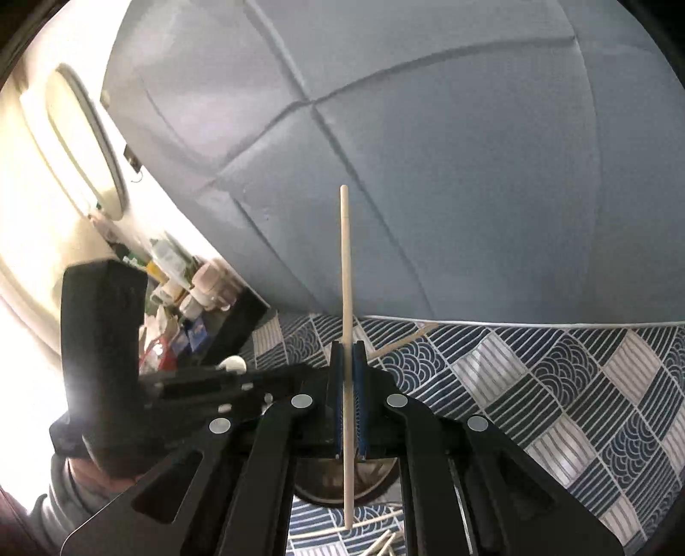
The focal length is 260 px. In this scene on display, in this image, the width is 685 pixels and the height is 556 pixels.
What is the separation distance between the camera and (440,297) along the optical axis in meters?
0.311

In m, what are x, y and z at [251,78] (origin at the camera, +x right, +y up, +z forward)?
(-0.080, 0.182, 0.169)

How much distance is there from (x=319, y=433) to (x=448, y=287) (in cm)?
25.7

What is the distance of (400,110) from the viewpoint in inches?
6.08

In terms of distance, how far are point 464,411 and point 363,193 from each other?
0.865 feet

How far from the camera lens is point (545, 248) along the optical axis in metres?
0.183

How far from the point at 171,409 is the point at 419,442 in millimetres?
121

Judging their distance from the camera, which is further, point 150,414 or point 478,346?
point 478,346

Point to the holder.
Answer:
(342, 483)

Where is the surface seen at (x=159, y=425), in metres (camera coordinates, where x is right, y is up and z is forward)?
(-0.088, -0.069, 0.091)

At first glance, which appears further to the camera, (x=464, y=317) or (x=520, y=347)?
(x=464, y=317)

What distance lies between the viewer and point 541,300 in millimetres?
233

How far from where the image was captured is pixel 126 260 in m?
0.697

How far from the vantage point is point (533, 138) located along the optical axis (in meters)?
0.122

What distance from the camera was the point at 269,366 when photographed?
467 millimetres

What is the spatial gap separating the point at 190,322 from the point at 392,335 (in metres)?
0.503

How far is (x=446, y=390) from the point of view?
287 mm

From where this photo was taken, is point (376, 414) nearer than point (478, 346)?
Yes
